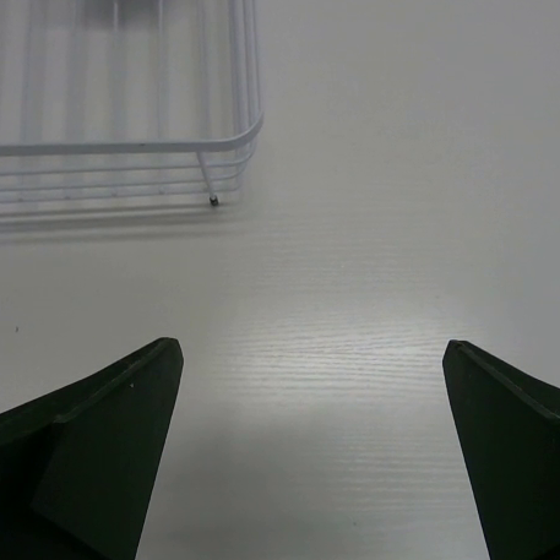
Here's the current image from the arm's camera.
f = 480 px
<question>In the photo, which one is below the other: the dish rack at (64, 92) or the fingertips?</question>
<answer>the fingertips</answer>
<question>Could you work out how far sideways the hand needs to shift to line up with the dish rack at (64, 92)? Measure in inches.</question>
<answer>7.1 inches left</answer>
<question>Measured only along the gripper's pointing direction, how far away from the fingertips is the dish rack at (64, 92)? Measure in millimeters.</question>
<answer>257 millimeters</answer>
